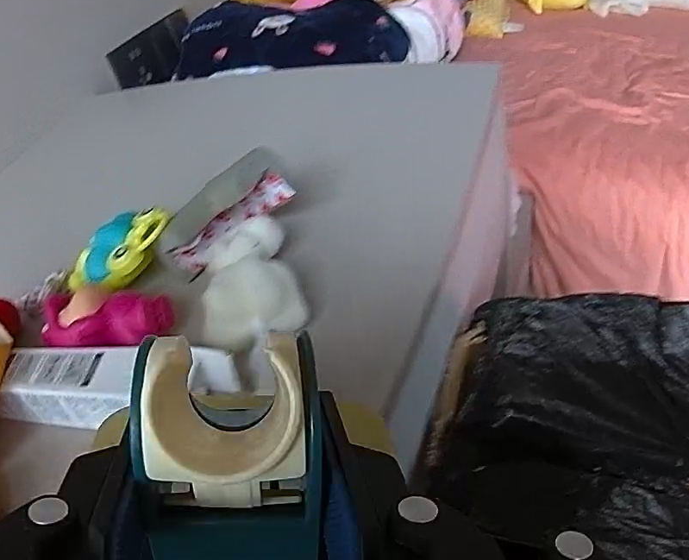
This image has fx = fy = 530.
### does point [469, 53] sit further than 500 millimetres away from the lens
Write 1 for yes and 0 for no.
1

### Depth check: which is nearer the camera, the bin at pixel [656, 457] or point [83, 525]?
point [83, 525]

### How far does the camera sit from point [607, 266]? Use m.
0.787 metres

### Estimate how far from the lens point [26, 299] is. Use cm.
27.2 centimetres

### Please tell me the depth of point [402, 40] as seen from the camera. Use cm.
62.3 centimetres

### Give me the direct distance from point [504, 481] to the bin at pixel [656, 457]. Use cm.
15.9 centimetres

